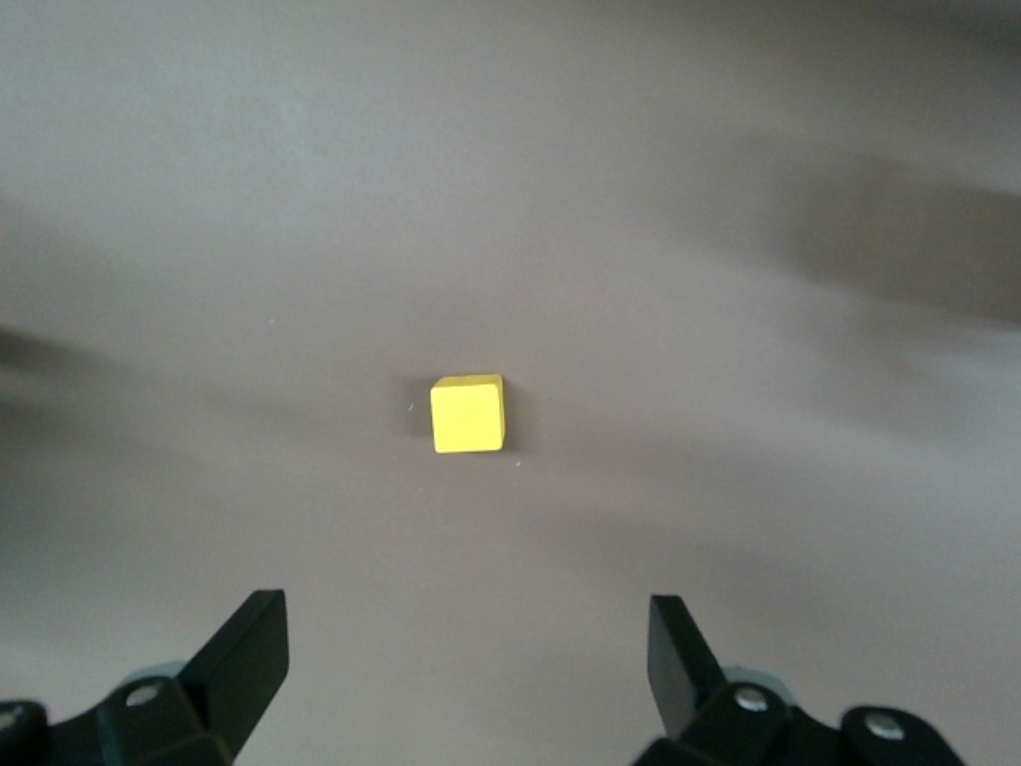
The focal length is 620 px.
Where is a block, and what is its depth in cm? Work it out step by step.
Position in the image: (466, 399)
Endpoints: (433, 415), (503, 412)
Size in pixels = √((503 − 433)² + (415 − 412)²) = 70 px
Physical size ≈ 5.1 cm
Depth = focal length × physical size / size in pixels = 620 × 5.1 / 70 = 45.2 cm
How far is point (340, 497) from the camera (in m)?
0.517
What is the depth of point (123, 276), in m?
0.492
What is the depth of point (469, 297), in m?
0.484
